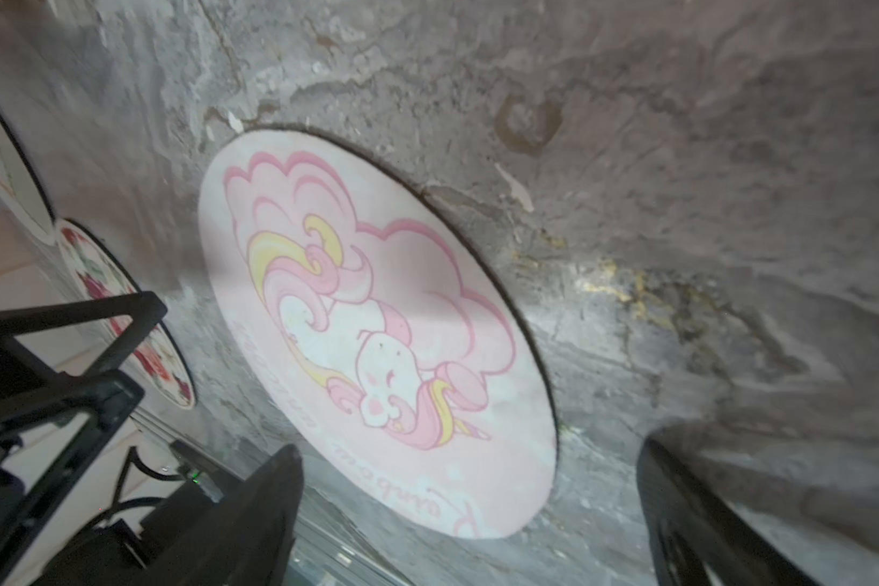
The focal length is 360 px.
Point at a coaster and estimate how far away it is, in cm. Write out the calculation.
Pixel: (378, 334)
Endpoints: (221, 151), (533, 515)
Size in the image = sqrt((533 - 221)**2 + (515 - 151)**2) = 479 px
True size ~ 17.2 cm
Depth = focal length * true size / size in the image = 360 * 17.2 / 479 = 12.9 cm
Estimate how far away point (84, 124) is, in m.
0.19
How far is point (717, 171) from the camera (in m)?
0.06
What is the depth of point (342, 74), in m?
0.09
